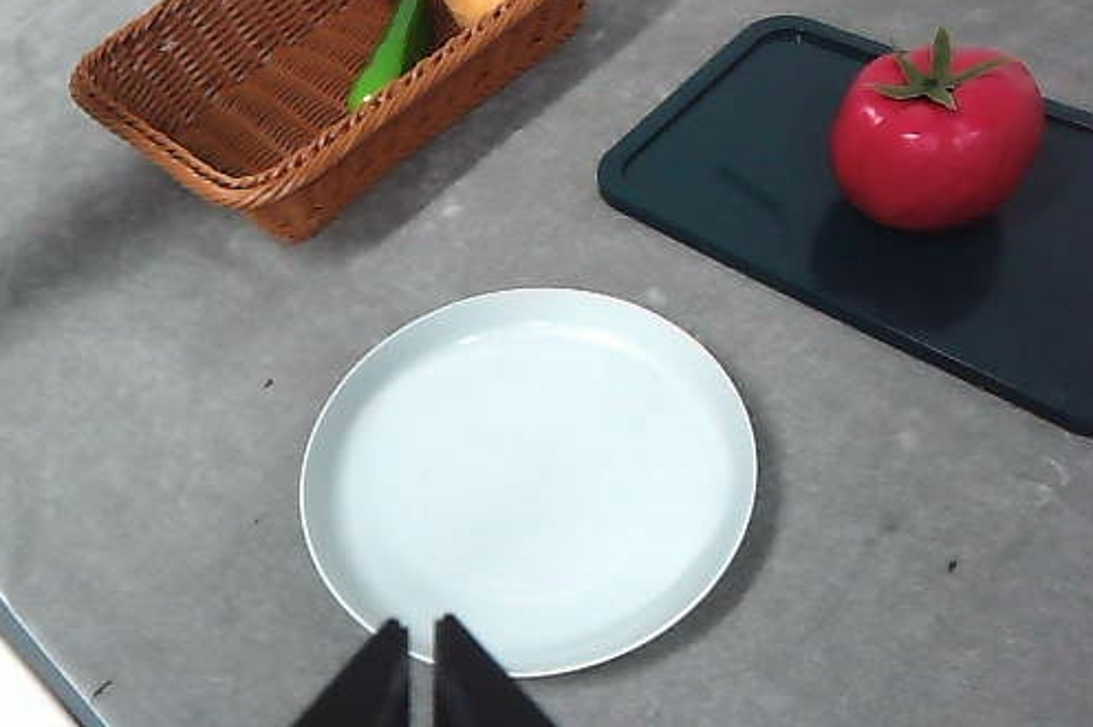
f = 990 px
Answer false or true: the plate at [358, 549] would be the shorter one if set beside the tomato at [933, 131].
Answer:
False.
Which of the tomato at [933, 131] or the plate at [358, 549] would be the wrong answer to 'which is bigger in real life?'
Answer:
The tomato.
Suppose the photo fades out column by column, beginning on the right. Is the plate at [358, 549] gone before the middle of the picture?
Answer:
No.
